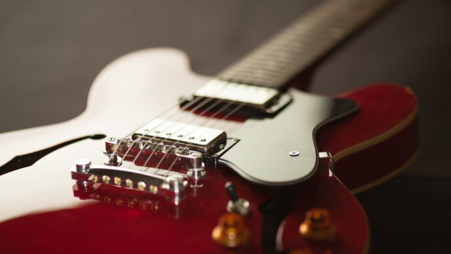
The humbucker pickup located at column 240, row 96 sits 29.1 inches from the camera.
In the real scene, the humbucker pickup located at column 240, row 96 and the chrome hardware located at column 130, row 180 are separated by 6.8 inches, point to point.
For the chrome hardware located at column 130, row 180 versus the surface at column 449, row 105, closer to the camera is the chrome hardware located at column 130, row 180.
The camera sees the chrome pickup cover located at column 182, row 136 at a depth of 25.7 inches.
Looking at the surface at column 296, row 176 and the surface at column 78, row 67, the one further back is the surface at column 78, row 67.
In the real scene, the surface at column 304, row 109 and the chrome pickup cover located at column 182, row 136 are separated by 4.9 inches, point to point.
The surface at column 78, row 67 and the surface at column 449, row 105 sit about 16.4 inches from each other.
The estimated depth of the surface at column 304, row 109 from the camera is 28.5 inches.
